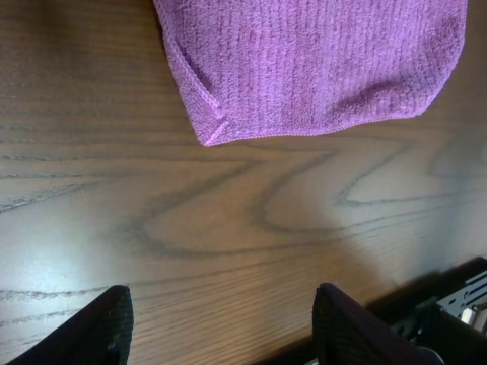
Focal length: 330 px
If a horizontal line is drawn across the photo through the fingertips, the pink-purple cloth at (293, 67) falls above it.
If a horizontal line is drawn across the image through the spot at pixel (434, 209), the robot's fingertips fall below it.
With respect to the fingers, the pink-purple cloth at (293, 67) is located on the right.
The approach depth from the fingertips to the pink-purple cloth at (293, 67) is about 16.7 centimetres.
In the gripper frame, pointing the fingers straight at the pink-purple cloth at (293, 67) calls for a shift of 5.3 centimetres to the right and 4.4 centimetres up.
